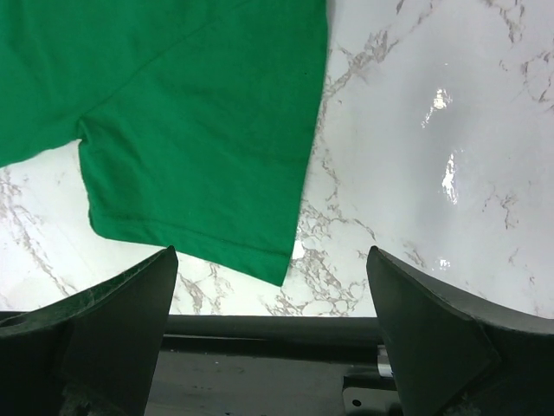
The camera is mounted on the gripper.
depth of pixel [185, 347]: 294 millimetres.
direct distance pixel [420, 22]–pixel [303, 157]: 88 millimetres.
deeper of pixel [368, 268] and pixel [303, 157]: Pixel [303, 157].
more distant of pixel [259, 64] / pixel [147, 145]: Pixel [147, 145].
camera depth of pixel [420, 22]: 159 millimetres.
depth at pixel [66, 51]: 226 millimetres.
